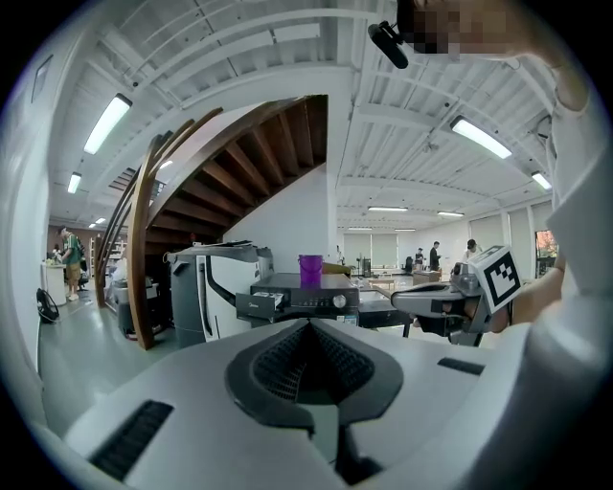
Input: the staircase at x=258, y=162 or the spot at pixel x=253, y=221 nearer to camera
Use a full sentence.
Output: Between the staircase at x=258, y=162 and the spot at pixel x=253, y=221, the one more in the foreground is the staircase at x=258, y=162.
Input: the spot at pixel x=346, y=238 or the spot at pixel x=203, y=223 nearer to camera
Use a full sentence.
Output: Between the spot at pixel x=346, y=238 and the spot at pixel x=203, y=223, the one more in the foreground is the spot at pixel x=203, y=223.
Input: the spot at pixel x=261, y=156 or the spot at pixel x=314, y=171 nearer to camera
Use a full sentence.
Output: Between the spot at pixel x=261, y=156 and the spot at pixel x=314, y=171, the one more in the foreground is the spot at pixel x=261, y=156.
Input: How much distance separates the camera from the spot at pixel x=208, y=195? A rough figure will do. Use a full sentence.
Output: Looking through the camera, the spot at pixel x=208, y=195 is about 1.4 metres away.
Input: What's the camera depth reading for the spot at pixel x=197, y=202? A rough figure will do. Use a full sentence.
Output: Looking through the camera, the spot at pixel x=197, y=202 is about 1.5 metres away.
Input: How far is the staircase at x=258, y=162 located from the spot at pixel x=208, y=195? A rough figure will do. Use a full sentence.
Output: The distance from the staircase at x=258, y=162 to the spot at pixel x=208, y=195 is 0.7 metres.
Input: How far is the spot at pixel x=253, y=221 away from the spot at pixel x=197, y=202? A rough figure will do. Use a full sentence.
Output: Measured in 3D, the distance from the spot at pixel x=253, y=221 to the spot at pixel x=197, y=202 is 0.9 metres.
